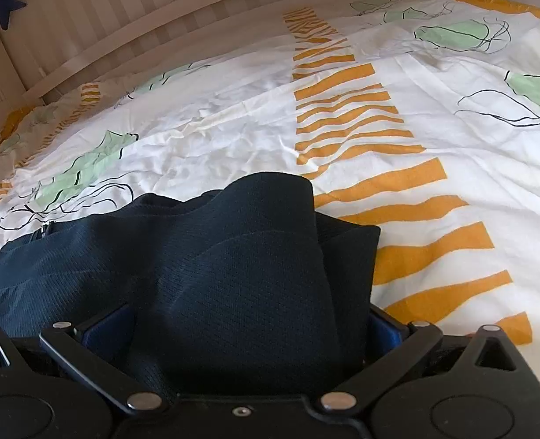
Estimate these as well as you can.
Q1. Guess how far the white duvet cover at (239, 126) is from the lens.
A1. about 0.355 m

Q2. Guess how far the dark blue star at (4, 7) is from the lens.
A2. about 0.913 m

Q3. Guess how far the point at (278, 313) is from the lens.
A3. about 0.099 m

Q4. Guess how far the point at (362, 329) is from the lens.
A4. about 0.102 m

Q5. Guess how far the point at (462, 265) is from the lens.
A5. about 0.122 m

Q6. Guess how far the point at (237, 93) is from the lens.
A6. about 0.467 m

